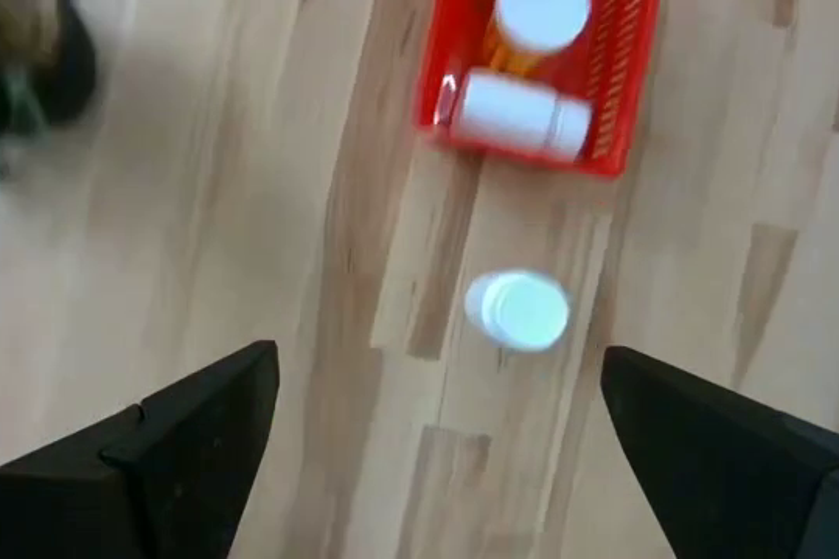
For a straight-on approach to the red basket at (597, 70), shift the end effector 10 centimetres right and 7 centimetres up.
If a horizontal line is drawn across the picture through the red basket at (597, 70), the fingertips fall below it.
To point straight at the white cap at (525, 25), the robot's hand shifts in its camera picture up.
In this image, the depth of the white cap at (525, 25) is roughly 24 centimetres.
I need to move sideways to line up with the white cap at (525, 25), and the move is 5 centimetres right.
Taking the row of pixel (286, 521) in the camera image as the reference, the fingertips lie above it.
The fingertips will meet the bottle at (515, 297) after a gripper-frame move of 4 centimetres right, 3 centimetres down and 13 centimetres forward.
